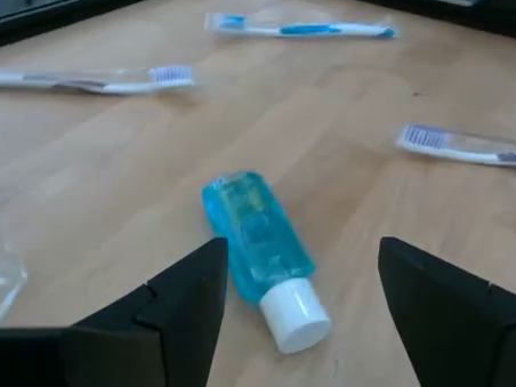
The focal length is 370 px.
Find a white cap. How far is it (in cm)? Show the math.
Position in the image: (296, 316)
Opposite edges: (279, 283), (311, 346)
Size in pixels = √((311 - 279)² + (346 - 283)²) = 71 px
Actual size ≈ 2.7 cm
Distance = focal length · actual size / size in pixels = 370 · 2.7 / 71 = 14.1 cm
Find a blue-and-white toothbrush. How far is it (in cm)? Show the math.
Position in the image: (225, 23)
Opposite edges: (205, 22), (396, 36)
Size in pixels = √((396 - 205)² + (36 - 22)²) = 192 px
Actual size ≈ 20.0 cm
Distance = focal length · actual size / size in pixels = 370 · 20.0 / 192 = 38.5 cm
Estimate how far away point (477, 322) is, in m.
0.064
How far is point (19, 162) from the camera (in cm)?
22.1
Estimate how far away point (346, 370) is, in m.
0.142
